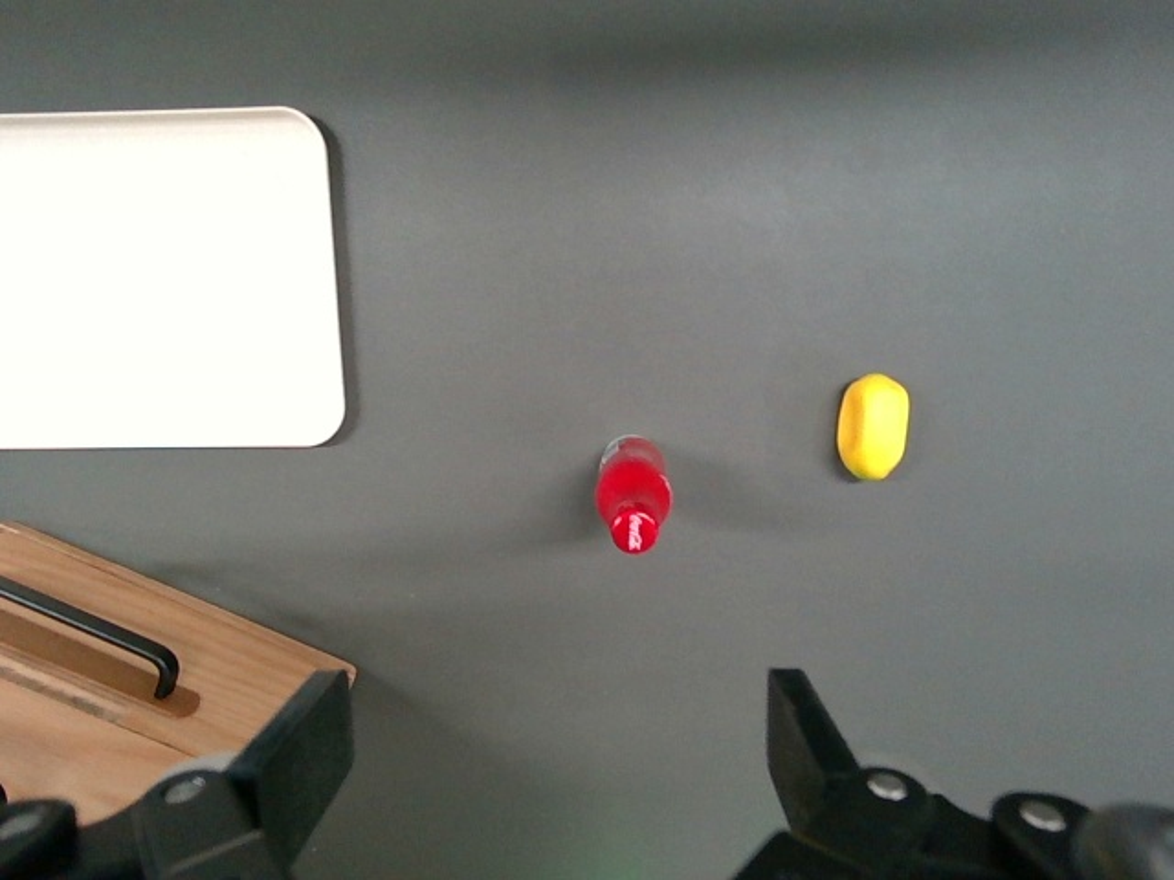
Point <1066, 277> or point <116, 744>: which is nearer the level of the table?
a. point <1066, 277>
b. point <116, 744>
a. point <1066, 277>
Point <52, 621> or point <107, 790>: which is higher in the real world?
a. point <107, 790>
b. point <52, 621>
a. point <107, 790>
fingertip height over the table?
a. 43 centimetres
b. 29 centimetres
a. 43 centimetres
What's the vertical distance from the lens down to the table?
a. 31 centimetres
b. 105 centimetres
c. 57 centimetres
c. 57 centimetres
